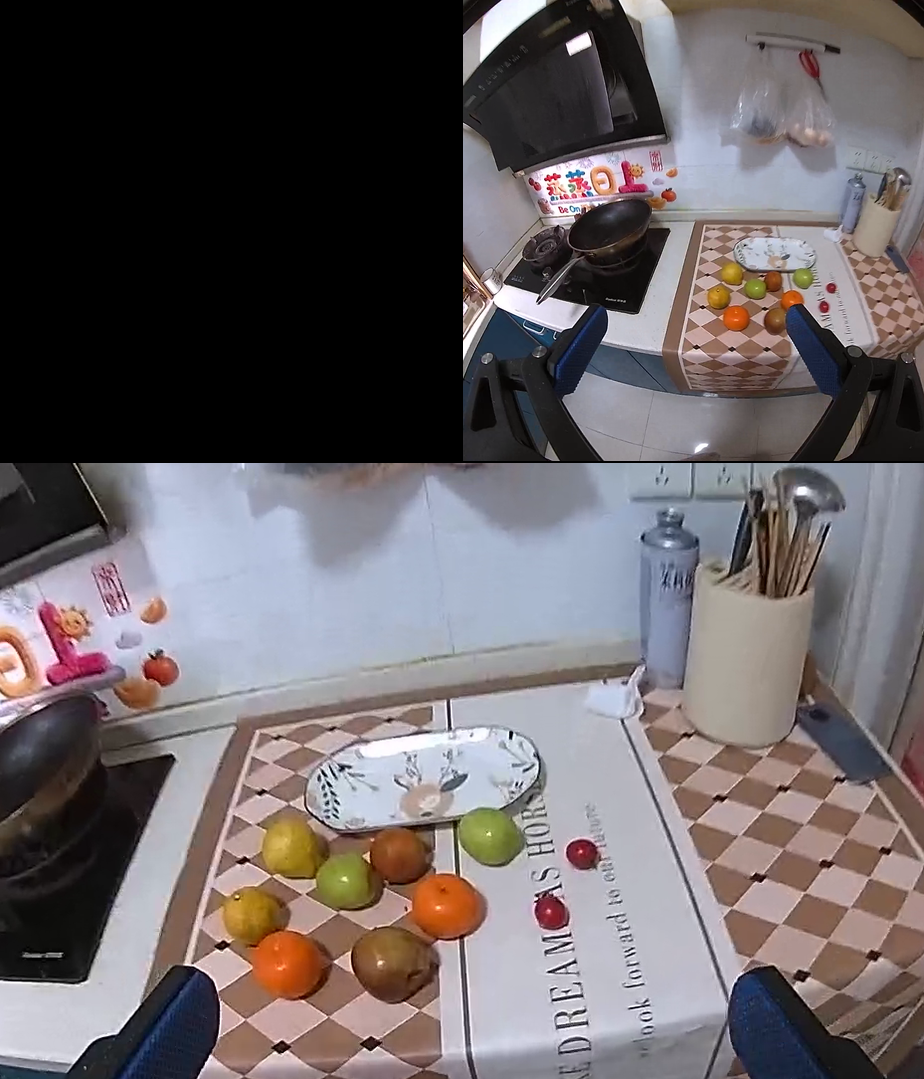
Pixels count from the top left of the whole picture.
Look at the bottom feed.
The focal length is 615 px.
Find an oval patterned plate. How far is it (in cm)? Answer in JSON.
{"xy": [428, 777], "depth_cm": 72.3}
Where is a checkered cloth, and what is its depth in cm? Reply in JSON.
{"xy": [777, 836], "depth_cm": 59.3}
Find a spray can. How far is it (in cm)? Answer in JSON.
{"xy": [669, 598], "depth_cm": 72.6}
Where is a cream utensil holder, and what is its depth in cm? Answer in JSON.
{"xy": [749, 662], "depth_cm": 62.8}
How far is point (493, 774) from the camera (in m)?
0.711
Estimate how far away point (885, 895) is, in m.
0.512
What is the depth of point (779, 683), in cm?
64.1
